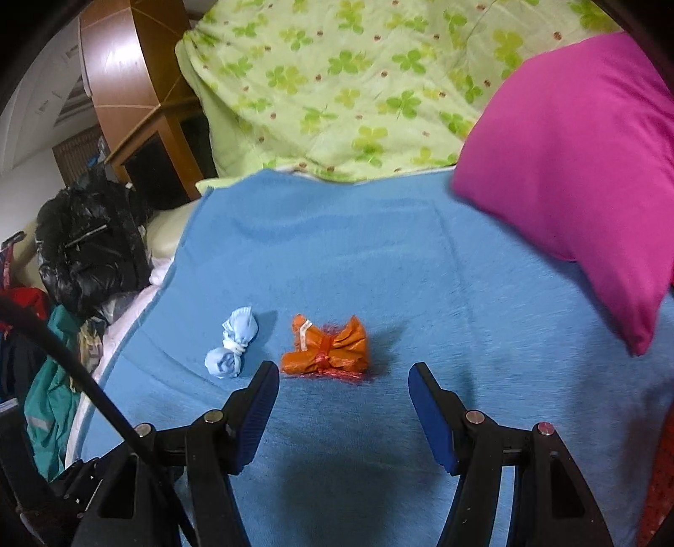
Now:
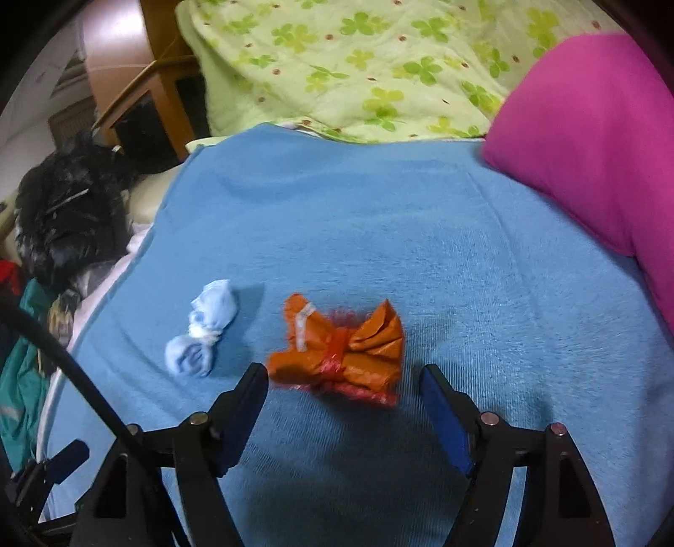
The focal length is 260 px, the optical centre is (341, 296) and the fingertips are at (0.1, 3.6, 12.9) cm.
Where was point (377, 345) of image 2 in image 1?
[349, 343]
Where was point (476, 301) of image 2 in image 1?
[425, 313]
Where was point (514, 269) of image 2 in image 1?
[456, 287]
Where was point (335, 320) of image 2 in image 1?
[325, 330]
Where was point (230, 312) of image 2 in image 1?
[253, 330]
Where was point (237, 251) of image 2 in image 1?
[252, 285]
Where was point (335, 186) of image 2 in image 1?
[328, 228]
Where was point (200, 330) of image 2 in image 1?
[232, 343]
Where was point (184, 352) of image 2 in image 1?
[222, 358]
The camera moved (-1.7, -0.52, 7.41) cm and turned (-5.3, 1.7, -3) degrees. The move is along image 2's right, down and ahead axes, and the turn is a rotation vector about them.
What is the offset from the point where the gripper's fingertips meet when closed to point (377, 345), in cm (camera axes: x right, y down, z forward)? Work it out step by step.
In image 1: (349, 343)
Lens distortion: small
Corrected for the turn = (349, 343) rotated by (5.3, -1.7, 3) degrees = (339, 319)
Disparity in x = 339 - 377 = -38 px
Pixels from centre = 339 - 341 = -2 px
Depth = (focal length × move right - pixels from centre × move ahead) / disparity = (260 × (-1.7) - (-2) × 7.41) / (-38) = (-442 - (-14.82)) / (-38) = -427.18 / (-38) = 11.2 cm
Right of the camera = (x - centre x) × depth / focal length = (377 - 341) × 11.2 / 260 = 1.6 cm
Down from the camera = (y - centre y) × depth / focal length = (345 - 296) × 11.2 / 260 = 2.1 cm
From the fingertips = (right, down, depth) - fingertips = (1.6, 2.1, 11.2) - (0.1, 3.6, 12.9) = (1.5, -1.5, -1.7) cm
Would the fingertips close on that exact spot? no
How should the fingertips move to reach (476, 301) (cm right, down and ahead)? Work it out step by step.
In image 1: (425, 313)
Lens distortion: too large to triangulate
Depth by eye ≈ 14.1 cm
Right of the camera ≈ 8.1 cm
Down from the camera ≈ 0.3 cm
From the fingertips = (right, down, depth) - fingertips = (8.1, 0.3, 14.1) - (0.1, 3.6, 12.9) = (8.0, -3.3, 1.2) cm
Would the fingertips close on that exact spot? no
